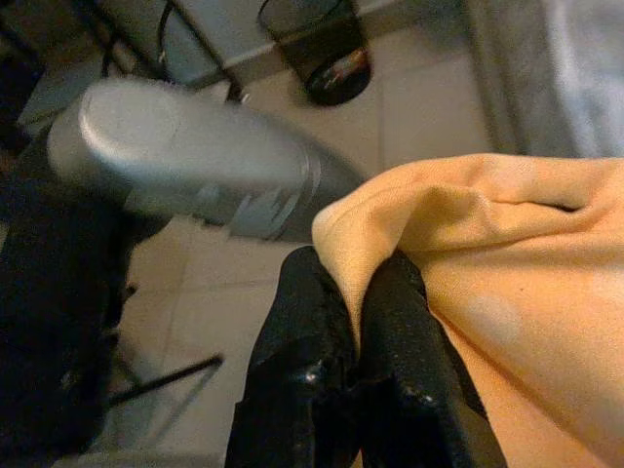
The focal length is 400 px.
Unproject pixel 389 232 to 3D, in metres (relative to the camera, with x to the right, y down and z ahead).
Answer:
(0.015, 0.000, 0.075)

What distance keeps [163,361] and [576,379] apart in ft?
3.25

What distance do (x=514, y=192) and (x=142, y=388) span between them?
946 mm

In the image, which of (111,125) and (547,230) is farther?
(111,125)

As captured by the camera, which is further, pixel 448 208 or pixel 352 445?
pixel 448 208

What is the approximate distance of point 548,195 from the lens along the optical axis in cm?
9.1

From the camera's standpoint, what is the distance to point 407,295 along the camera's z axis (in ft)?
0.22

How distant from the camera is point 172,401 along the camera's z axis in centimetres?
88.5

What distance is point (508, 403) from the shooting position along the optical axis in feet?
0.25

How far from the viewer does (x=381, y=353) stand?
2.37 inches

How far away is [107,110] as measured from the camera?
0.22 m

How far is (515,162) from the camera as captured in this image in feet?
0.30

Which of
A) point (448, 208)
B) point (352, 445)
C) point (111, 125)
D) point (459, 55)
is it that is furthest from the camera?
point (459, 55)

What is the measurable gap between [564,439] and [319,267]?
0.06 m

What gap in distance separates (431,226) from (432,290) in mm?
14

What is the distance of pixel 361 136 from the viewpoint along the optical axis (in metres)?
0.98

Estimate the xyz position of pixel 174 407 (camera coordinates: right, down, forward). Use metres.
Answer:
(-0.304, 0.389, 0.876)

